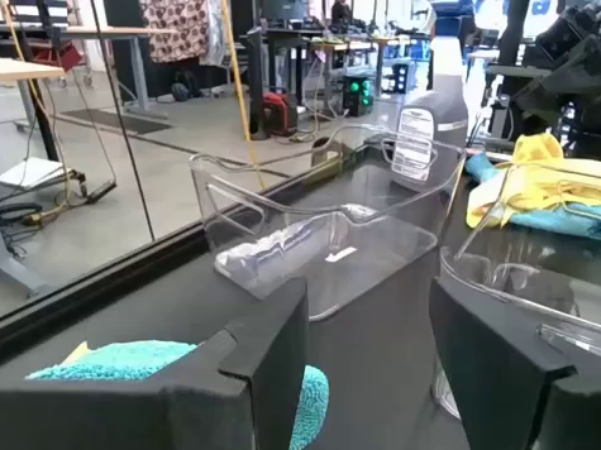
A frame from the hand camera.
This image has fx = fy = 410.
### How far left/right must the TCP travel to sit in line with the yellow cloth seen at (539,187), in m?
0.234 meters to the right

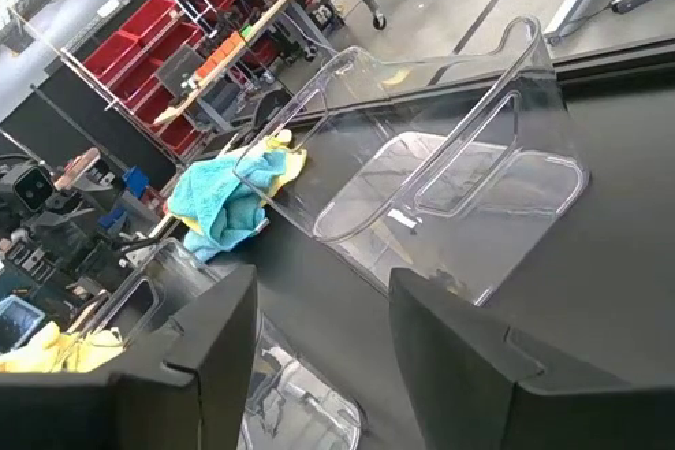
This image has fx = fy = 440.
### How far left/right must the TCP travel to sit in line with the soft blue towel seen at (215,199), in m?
0.094 meters to the left

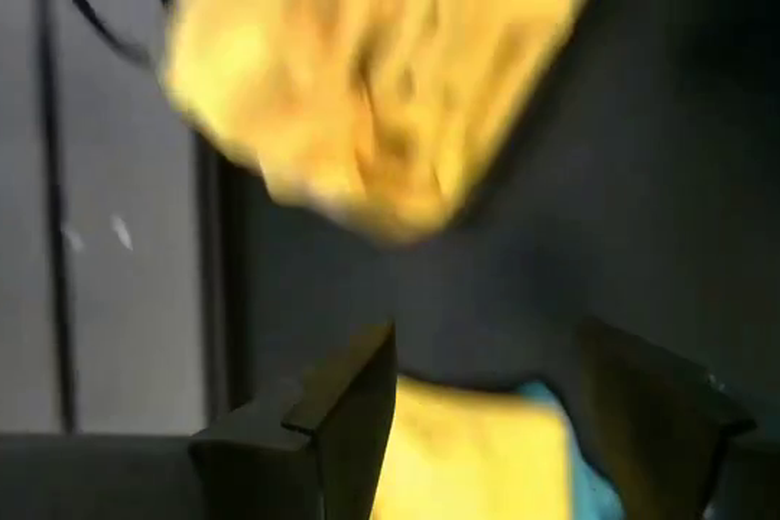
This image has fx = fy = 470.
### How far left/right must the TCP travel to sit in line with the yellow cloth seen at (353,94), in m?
0.055 meters to the left

